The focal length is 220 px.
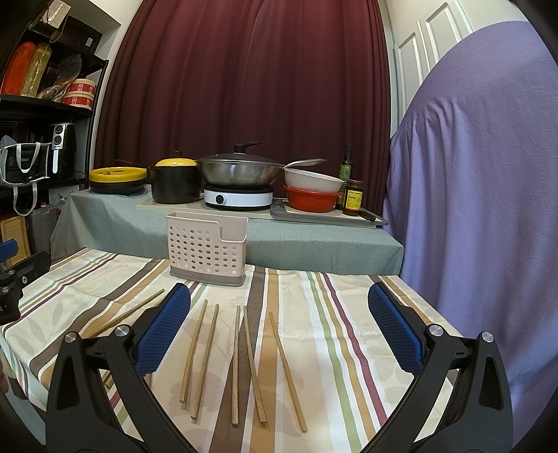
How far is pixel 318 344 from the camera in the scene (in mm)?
298

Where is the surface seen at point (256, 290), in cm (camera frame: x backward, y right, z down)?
(-45.6, -5.1, 14.3)

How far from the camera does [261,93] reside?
0.96 metres

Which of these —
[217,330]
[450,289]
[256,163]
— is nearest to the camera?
[217,330]

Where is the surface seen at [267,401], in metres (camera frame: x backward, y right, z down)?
(-0.189, -0.014, 0.208)

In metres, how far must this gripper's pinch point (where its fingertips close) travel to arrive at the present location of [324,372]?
0.21

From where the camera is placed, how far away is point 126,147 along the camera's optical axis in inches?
39.46

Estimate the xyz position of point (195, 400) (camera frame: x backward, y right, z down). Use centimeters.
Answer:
(-17.2, -9.7, 20.3)

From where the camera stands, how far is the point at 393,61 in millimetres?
898

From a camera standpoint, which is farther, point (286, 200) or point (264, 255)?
point (286, 200)

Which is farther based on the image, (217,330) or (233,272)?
(233,272)

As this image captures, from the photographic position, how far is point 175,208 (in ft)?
2.24

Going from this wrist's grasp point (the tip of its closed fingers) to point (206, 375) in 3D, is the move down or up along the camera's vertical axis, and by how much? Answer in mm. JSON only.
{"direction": "down", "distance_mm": 157}

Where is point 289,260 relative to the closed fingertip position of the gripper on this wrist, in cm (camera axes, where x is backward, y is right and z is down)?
(-48.9, 3.0, 6.6)

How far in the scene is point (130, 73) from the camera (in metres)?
0.84

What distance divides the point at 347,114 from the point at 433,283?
922 mm

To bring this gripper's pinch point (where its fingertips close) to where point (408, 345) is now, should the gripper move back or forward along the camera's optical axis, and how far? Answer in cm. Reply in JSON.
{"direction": "back", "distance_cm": 6.6}

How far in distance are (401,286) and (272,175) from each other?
0.52 m

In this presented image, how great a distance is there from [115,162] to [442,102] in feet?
5.52

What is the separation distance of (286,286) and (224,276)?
143 mm

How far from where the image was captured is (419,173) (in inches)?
26.28

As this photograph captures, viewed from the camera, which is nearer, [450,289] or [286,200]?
[450,289]

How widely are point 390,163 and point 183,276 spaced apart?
3.211 ft

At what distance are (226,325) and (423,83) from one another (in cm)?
110.6

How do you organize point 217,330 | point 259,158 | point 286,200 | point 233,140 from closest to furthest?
point 217,330
point 259,158
point 286,200
point 233,140

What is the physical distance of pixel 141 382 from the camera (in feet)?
0.14

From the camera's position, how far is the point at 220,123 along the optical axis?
3.432 feet
